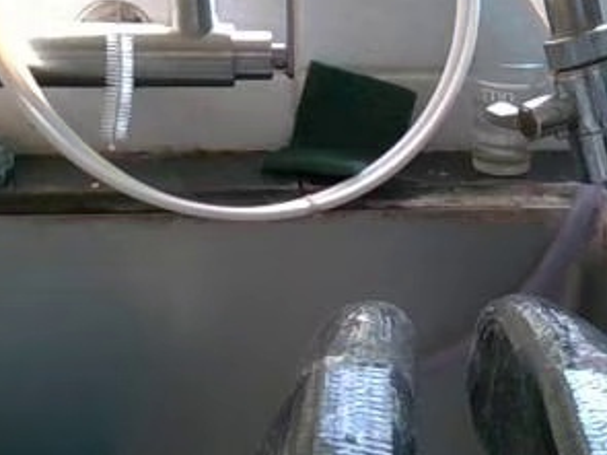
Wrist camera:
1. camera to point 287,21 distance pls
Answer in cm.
40.5 cm
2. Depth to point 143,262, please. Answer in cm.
42.0 cm
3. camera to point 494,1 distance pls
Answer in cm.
43.0 cm
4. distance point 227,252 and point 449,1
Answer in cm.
17.5 cm
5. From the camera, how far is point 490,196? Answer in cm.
41.4 cm
